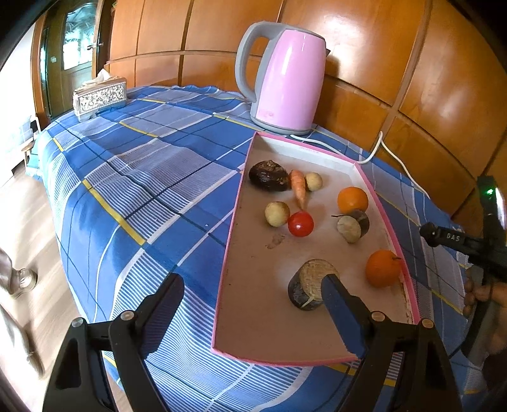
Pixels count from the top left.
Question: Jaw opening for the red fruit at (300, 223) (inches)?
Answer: 1.0

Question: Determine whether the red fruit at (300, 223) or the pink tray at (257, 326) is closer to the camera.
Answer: pink tray

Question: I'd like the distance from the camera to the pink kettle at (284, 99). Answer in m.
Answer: 0.331

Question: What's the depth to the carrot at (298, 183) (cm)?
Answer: 23.4

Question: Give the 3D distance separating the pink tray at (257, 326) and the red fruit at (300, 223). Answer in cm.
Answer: 10.1

